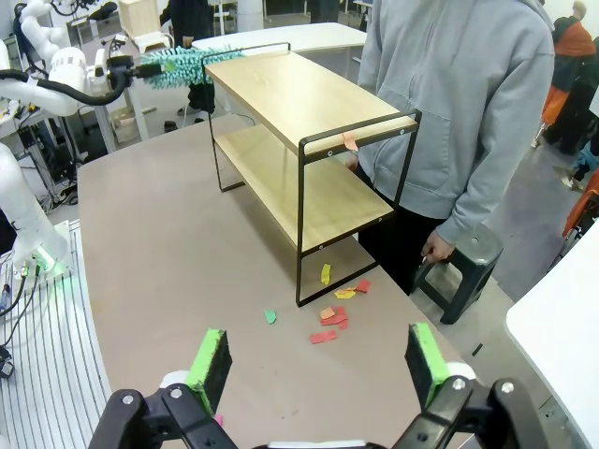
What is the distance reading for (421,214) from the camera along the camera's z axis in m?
0.863

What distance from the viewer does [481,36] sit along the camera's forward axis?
19.86 inches

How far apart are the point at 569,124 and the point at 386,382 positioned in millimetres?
3779

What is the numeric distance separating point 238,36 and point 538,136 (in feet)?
10.381

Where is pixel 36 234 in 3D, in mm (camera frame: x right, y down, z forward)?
(-760, 5, 768)

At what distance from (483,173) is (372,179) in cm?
30.0

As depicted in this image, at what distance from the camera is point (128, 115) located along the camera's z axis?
8.890 feet

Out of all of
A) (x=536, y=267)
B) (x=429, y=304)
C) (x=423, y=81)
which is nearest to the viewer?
(x=423, y=81)

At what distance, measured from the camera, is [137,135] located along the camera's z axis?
2639mm

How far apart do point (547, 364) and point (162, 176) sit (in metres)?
1.089

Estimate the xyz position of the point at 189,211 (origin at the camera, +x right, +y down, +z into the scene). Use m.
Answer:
(-0.273, -0.052, 0.816)

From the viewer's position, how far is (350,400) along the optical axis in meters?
0.514

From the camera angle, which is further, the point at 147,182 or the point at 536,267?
the point at 536,267

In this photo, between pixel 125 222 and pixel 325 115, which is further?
pixel 125 222

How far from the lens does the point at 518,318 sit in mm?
614

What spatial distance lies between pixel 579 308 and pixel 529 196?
206.6 centimetres

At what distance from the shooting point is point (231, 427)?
0.481 metres

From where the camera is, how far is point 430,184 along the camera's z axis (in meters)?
0.774

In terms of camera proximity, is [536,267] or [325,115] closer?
[325,115]

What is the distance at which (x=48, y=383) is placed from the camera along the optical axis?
607 millimetres

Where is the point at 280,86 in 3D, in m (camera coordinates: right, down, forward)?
(-0.031, -0.249, 0.539)

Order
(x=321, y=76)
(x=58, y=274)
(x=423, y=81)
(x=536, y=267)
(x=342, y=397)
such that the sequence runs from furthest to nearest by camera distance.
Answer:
(x=536, y=267)
(x=58, y=274)
(x=423, y=81)
(x=321, y=76)
(x=342, y=397)

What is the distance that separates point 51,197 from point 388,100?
246.9cm
